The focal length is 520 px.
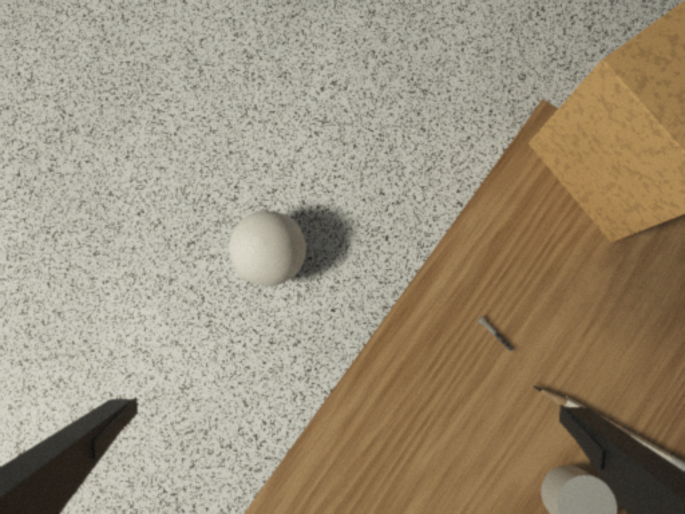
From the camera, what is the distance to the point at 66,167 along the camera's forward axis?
1.072 feet

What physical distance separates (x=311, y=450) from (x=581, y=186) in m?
0.22

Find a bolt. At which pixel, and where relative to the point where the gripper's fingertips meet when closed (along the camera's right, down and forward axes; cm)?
[495,333], offset (8.7, 0.6, 16.9)

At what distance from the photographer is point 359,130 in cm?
32.7

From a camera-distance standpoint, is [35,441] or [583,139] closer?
[583,139]

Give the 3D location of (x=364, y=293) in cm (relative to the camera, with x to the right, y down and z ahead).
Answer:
(1.3, 2.2, 31.0)

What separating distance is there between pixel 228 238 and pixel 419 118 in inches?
5.53

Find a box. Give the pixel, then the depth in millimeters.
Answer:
(625, 133), 242 millimeters

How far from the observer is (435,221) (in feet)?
1.04

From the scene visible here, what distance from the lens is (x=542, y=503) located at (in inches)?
11.37

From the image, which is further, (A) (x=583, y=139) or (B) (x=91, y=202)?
(B) (x=91, y=202)

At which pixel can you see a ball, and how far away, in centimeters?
[266,248], 27.3 centimeters

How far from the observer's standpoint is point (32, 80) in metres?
0.34

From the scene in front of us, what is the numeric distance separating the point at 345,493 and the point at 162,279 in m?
0.16

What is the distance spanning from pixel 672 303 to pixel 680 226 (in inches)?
1.83

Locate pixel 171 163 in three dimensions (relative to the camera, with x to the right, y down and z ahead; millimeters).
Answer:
(-106, -58, 326)

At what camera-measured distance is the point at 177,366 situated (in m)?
0.31

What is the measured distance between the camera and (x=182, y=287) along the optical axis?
0.31 meters

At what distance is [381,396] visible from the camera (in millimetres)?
300

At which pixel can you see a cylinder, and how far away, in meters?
[575, 493], 0.268 meters
